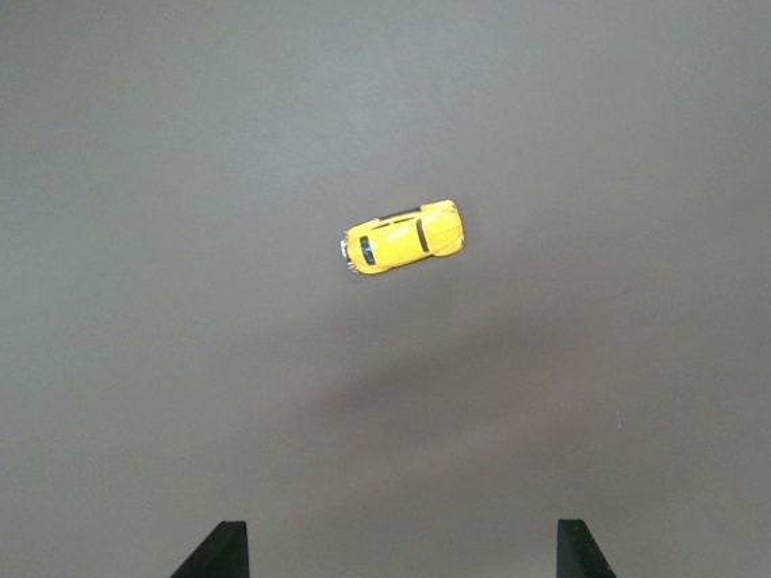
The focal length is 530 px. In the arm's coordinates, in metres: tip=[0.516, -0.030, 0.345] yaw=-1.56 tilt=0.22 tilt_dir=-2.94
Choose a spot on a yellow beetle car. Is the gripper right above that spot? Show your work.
Yellow beetle car: pixel (403, 237)
Going straight down, the gripper lands at: (409, 286)
Gap right in the picture ≈ -0.002 m
Gap up in the picture ≈ 0.051 m
Picture right, in the arm's axes = (cos(yaw), sin(yaw)) = (cos(-1.56), sin(-1.56)) = (0.011, -1.000)
Picture up, in the arm's axes = (-sin(yaw), cos(yaw)) = (1.000, 0.011)
Move = gap right * picture right + gap up * picture up = -0.002 * (0.011, -1.000) + 0.051 * (1.000, 0.011) = (0.051, 0.003) m
Target = tip + move = (0.516, -0.030) + (0.051, 0.003) = (0.567, -0.027) m
Length of the move = sqrt(0.051^2 + 0.003^2) = 0.051 m
Lined up (within 0.02 m)? 0.051 >= 0.02, so no
